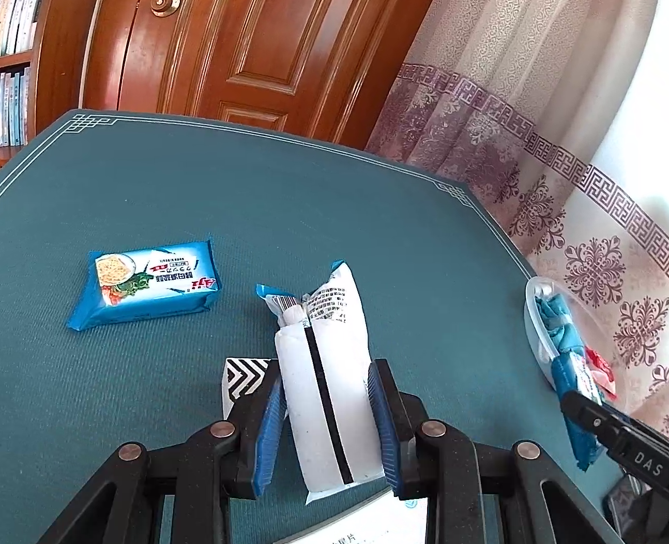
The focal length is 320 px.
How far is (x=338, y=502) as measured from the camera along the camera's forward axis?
13.7 centimetres

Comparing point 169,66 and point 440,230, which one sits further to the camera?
point 169,66

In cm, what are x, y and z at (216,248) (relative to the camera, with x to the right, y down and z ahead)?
(-9.5, -1.9, 24.4)

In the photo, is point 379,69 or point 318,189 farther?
point 379,69

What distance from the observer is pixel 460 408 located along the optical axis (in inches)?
8.33

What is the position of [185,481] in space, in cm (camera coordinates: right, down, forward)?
(-3.3, 4.6, 5.3)

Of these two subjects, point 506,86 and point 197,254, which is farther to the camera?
point 506,86

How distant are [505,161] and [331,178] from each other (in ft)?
1.354

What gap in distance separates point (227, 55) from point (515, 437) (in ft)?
2.961

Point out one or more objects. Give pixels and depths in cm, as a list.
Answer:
- green table mat [70,412]: 11.3 cm
- white packet [323,387]: 10.9 cm

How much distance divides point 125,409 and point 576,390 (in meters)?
0.284

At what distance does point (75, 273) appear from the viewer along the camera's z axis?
0.566 ft

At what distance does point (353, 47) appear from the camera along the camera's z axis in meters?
0.697

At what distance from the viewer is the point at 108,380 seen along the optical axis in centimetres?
13.8

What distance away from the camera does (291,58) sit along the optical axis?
26.88 inches

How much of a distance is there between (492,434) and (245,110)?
856 mm

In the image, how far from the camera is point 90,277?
0.540ft

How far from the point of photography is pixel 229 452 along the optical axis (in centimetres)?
6.9
